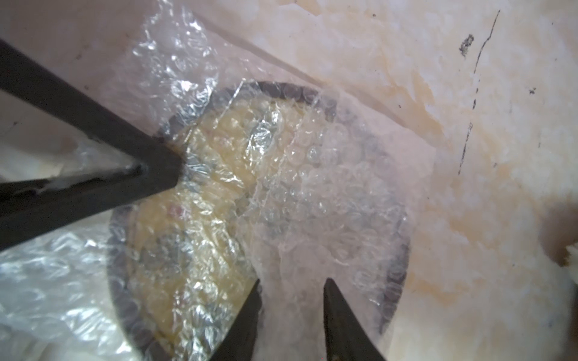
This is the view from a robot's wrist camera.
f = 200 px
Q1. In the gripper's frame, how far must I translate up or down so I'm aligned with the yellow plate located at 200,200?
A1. Go 2.5 centimetres up.

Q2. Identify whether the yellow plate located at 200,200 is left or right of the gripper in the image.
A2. I'd say left.

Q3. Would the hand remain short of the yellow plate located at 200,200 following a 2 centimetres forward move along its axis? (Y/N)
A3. Y

